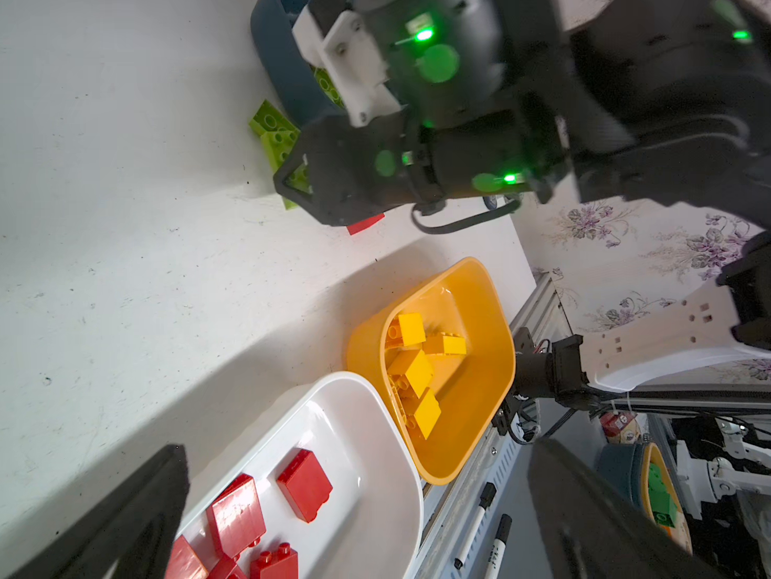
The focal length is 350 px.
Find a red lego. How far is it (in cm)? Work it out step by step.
Position in the image: (304, 483)
Endpoints: (291, 462), (320, 508)
Span in pixels = sqrt((320 - 291)^2 + (508 - 462)^2) = 54 px
Actual span: about 4.4 cm
Depth = focal length * actual span / span in pixels = 350 * 4.4 / 54 = 28.5 cm
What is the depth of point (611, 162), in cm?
14.9
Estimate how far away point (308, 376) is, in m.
0.330
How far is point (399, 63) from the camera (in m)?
0.148
